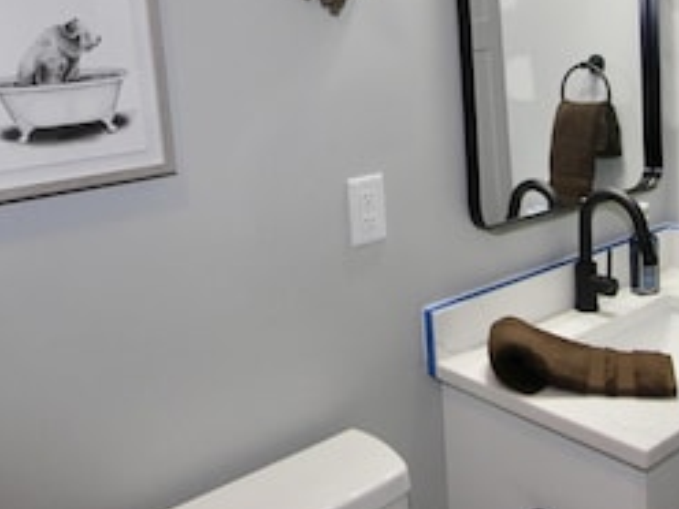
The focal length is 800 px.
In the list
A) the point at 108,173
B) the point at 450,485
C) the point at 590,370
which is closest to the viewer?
the point at 108,173

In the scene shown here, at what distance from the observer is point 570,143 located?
1.76 metres

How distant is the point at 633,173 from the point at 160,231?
1.21 m

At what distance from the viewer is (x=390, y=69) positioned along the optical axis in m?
1.44

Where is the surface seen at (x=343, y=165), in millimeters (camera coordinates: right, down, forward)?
(10, -159, 1411)

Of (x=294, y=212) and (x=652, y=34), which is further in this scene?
(x=652, y=34)

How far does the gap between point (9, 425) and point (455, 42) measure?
1.00m

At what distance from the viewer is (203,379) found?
1.32m

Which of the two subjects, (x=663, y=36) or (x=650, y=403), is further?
(x=663, y=36)

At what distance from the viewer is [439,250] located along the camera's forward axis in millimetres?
1570

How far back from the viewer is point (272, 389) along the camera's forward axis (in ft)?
4.59

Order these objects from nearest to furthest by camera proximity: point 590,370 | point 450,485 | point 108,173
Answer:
point 108,173 < point 590,370 < point 450,485

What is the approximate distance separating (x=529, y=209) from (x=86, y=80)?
96cm

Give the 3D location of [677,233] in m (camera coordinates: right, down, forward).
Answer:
(0.86, -0.05, 1.99)

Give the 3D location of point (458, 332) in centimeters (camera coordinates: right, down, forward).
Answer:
(24, 15, 159)

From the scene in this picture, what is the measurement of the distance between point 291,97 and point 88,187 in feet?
1.19

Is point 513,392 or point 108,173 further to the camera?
point 513,392

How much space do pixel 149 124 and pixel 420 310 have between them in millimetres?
646

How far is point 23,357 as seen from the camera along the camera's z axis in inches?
45.6

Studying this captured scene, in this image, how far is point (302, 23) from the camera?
132 centimetres

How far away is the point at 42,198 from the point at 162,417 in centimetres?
39

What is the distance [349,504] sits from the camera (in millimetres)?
1258

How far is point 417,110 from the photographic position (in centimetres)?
149
